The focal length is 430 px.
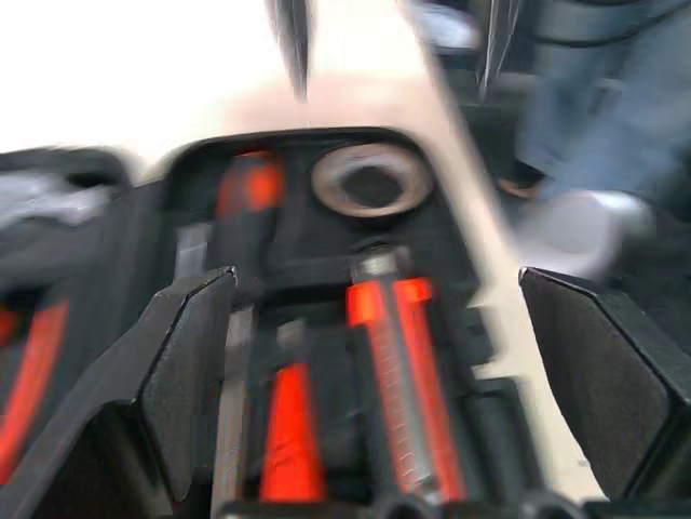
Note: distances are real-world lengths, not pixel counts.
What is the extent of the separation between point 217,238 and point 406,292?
3.46 inches

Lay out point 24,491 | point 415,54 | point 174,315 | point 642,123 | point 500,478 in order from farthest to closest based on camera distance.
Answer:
point 642,123
point 415,54
point 500,478
point 174,315
point 24,491

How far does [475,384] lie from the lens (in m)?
0.14

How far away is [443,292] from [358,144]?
97 millimetres

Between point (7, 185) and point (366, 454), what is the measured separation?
8.45 inches

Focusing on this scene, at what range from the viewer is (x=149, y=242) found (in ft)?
0.60

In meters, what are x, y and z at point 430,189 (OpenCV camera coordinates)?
(0.040, -0.034, 0.202)

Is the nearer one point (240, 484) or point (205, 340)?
point (205, 340)

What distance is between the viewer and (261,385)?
150 millimetres

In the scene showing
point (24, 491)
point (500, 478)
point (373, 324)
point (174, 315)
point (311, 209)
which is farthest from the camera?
point (311, 209)

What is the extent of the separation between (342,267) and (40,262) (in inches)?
5.10

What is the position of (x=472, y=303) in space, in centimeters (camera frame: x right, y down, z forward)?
(4.9, 1.6, 16.4)

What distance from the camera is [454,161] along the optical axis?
24.7 cm

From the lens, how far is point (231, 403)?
147 mm

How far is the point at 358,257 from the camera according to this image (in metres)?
0.18

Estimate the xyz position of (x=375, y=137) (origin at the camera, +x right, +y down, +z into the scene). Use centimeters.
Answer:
(1.6, -6.5, 22.2)

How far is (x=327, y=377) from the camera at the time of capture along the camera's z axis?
150mm

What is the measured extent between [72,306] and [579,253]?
0.36 metres

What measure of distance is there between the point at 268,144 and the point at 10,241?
126mm

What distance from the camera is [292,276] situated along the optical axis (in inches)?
7.01

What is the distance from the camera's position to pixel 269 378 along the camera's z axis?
152mm

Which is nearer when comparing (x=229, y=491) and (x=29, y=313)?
(x=229, y=491)

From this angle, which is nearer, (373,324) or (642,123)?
(373,324)
